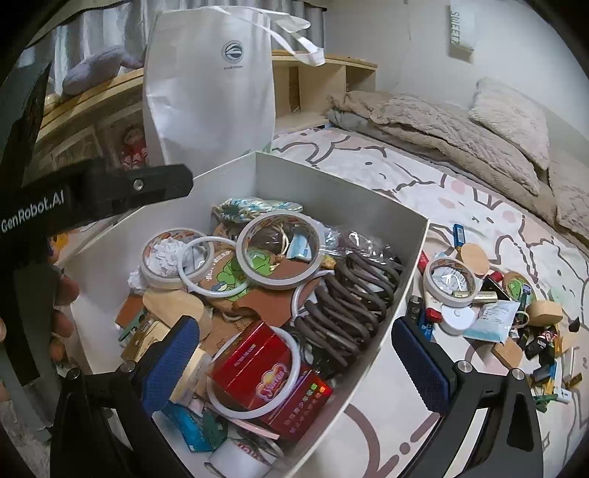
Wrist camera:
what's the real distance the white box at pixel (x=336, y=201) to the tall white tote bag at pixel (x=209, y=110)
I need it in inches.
Approx. 9.7 inches

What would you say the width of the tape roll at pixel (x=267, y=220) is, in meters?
Approx. 0.089 meters

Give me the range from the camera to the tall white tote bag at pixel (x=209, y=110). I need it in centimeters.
Approx. 28.8 centimeters

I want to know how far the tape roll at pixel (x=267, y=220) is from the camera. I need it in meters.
Approx. 0.253 meters

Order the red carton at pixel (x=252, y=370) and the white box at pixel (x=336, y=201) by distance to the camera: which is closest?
The red carton

